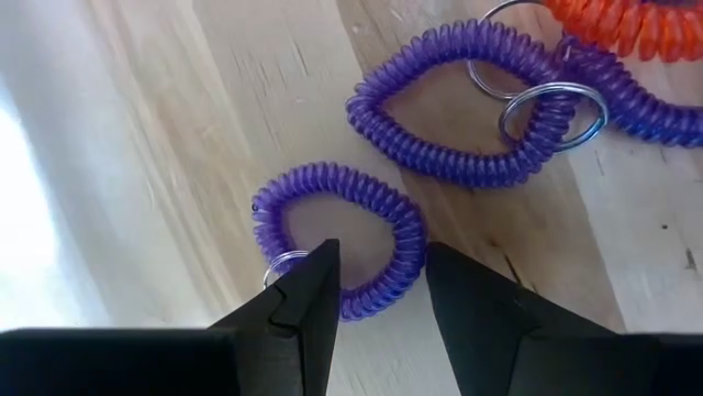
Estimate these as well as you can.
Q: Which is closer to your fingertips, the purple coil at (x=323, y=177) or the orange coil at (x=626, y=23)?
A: The purple coil
